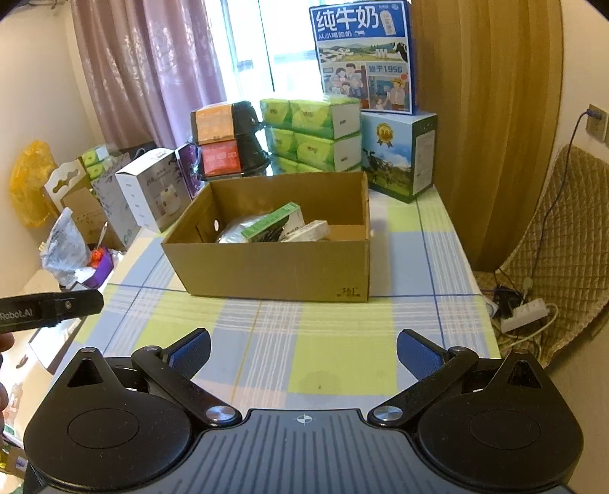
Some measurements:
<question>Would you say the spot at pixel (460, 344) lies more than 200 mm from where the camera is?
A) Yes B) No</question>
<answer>A</answer>
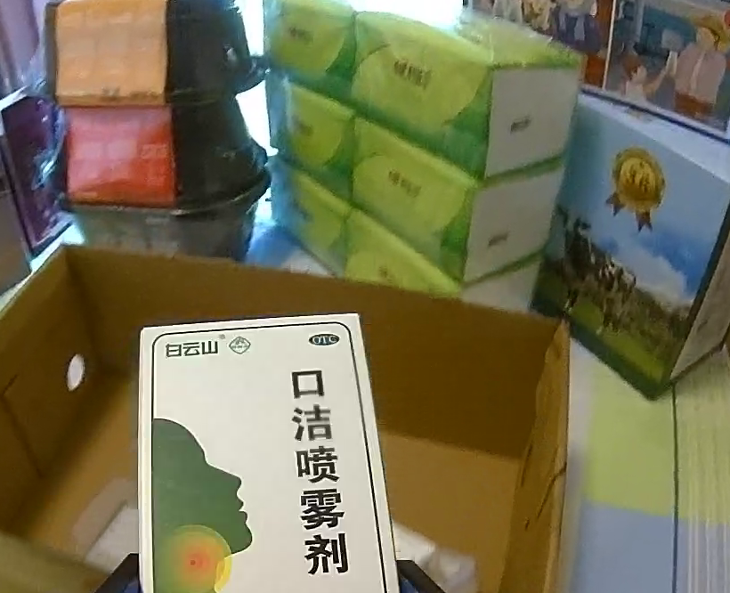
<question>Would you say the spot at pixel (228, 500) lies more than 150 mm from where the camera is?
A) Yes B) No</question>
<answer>B</answer>
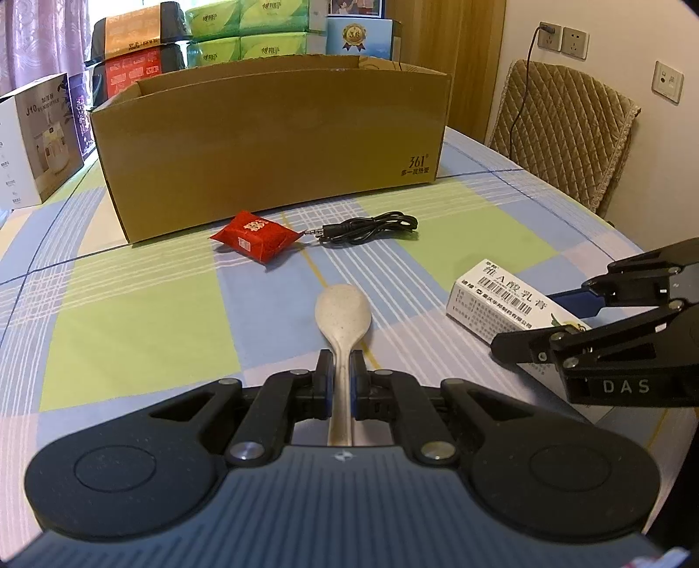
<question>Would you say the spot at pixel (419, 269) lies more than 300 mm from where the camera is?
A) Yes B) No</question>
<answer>B</answer>
